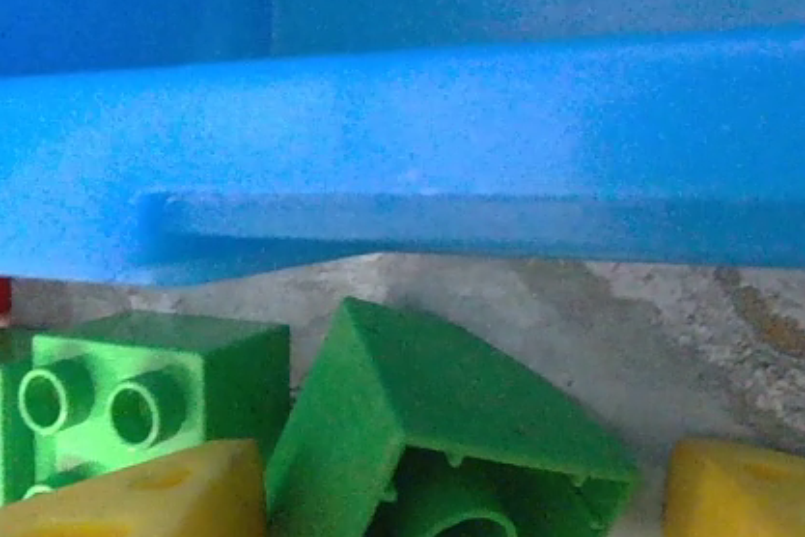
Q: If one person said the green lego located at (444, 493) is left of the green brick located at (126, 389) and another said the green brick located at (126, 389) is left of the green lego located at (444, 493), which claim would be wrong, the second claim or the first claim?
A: the first claim
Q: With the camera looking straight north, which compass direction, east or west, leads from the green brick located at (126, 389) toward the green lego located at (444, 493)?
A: east
